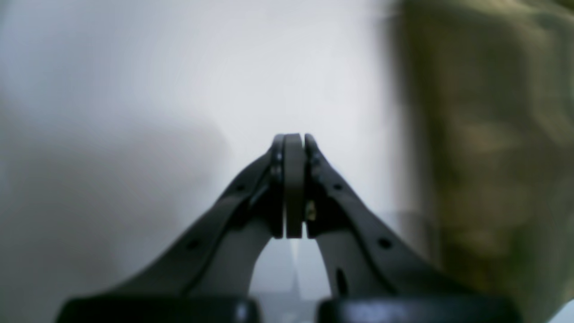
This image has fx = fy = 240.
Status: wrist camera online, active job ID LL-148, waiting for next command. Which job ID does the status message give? LL-148
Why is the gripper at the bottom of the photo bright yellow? The gripper at the bottom is black, not bright yellow.
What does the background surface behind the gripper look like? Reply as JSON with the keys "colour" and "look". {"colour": "pale grey", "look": "plain and blurry"}
What's the camera depth reading for pixel <502, 203>? [cm] No need to be exact. ~14 cm.
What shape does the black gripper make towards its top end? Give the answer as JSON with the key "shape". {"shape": "tapering to a narrow tip"}
